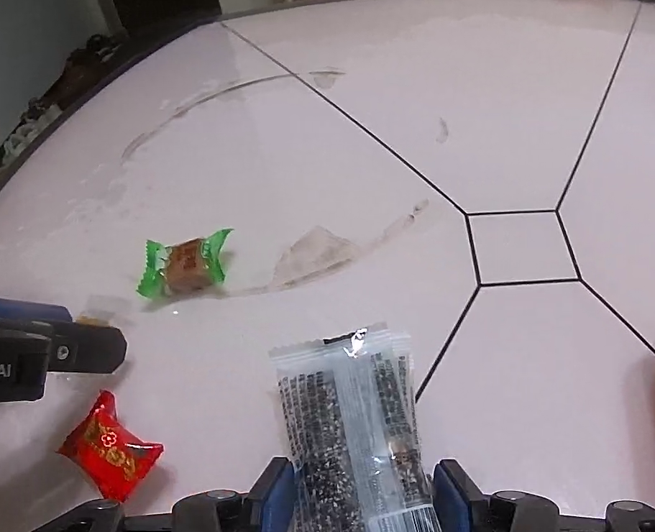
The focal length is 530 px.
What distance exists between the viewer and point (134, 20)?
9.155ft

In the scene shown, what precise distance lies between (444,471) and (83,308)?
8.13 inches

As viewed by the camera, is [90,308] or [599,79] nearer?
[90,308]

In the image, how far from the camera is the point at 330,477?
0.134m

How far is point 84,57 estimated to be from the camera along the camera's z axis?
251.2 cm

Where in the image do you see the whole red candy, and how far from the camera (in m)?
(111, 448), 0.172 m

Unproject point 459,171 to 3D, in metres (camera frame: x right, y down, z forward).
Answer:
(0.069, -0.051, 0.275)

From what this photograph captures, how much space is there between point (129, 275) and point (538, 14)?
0.405 m

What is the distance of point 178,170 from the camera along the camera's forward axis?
0.322 m

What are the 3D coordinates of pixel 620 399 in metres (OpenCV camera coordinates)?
(0.108, 0.047, 0.172)

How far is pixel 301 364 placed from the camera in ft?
0.514

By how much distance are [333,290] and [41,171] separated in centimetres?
27.7

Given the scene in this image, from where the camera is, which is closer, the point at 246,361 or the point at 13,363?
the point at 13,363

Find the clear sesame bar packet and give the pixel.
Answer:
(352, 443)

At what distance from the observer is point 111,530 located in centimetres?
7.6

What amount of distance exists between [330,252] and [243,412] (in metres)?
0.086

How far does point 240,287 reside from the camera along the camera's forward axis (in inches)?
9.55

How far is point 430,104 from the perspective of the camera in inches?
12.86

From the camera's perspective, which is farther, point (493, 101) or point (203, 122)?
point (203, 122)
